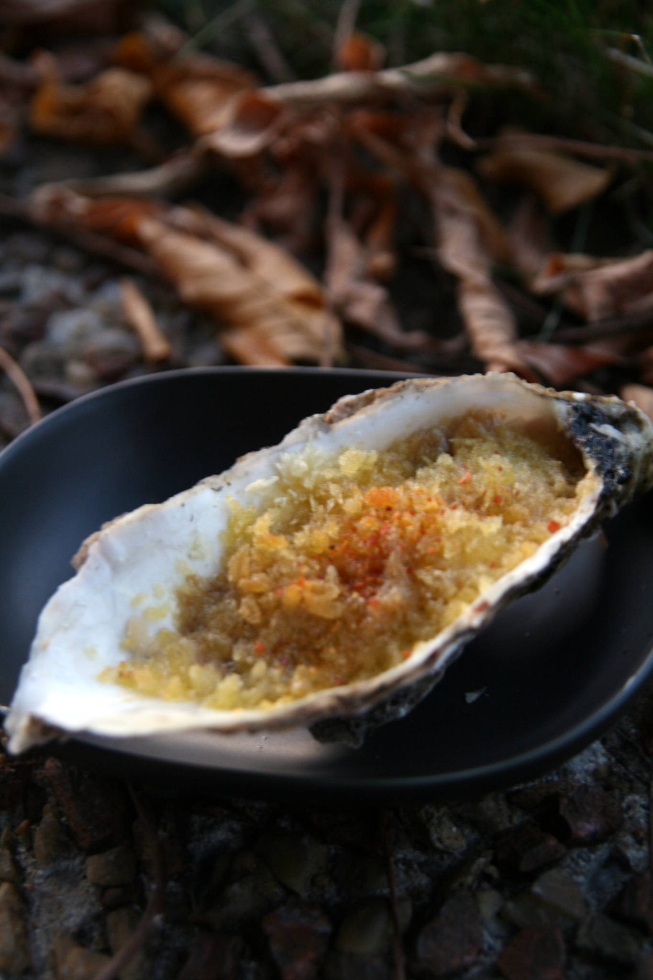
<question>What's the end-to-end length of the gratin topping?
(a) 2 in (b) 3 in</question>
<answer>b</answer>
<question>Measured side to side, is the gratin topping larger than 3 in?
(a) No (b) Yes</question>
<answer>a</answer>
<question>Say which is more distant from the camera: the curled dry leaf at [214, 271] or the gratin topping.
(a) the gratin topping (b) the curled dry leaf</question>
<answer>b</answer>
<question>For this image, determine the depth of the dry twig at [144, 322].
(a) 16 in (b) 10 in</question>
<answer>b</answer>
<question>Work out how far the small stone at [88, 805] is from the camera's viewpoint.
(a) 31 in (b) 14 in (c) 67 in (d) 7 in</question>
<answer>d</answer>
